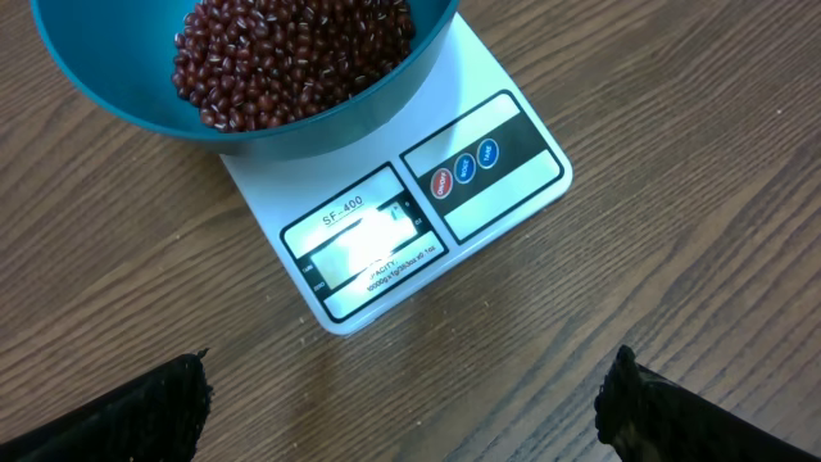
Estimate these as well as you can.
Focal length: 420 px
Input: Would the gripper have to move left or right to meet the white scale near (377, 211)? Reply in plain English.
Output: To line up with the white scale, the gripper must shift left.
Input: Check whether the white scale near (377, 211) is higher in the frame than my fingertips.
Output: Yes.
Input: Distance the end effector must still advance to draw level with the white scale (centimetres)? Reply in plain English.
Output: Moving straight along its axis, the tool tip reaches the level of the white scale after 12.4cm.
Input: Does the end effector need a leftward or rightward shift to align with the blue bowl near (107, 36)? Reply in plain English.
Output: With the gripper as reference, the blue bowl sits to the left.
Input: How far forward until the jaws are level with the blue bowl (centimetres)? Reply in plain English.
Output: Along the gripper's pointing direction, the blue bowl lies ahead of the fingertips by 12.1cm.
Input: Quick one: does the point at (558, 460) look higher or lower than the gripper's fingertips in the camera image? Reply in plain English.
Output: The point at (558, 460) is lower in the camera image.
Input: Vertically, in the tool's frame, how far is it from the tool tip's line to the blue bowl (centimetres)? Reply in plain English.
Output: The up/down move of the end effector in its own frame that lines it up with the blue bowl is 7.0cm up.
